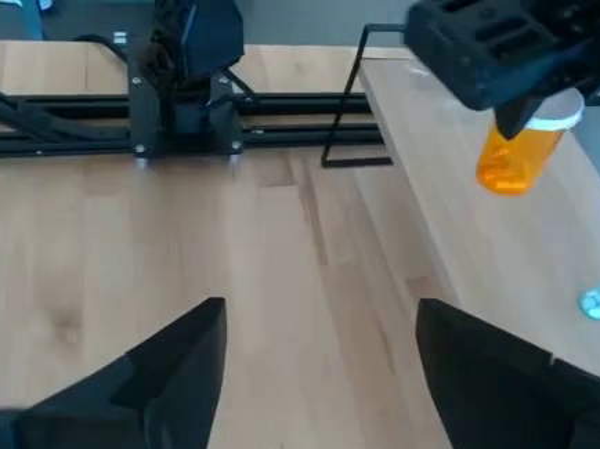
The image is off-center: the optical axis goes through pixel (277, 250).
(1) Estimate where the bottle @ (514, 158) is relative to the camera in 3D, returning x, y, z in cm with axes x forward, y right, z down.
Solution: [28.8, 15.5, -5.7]
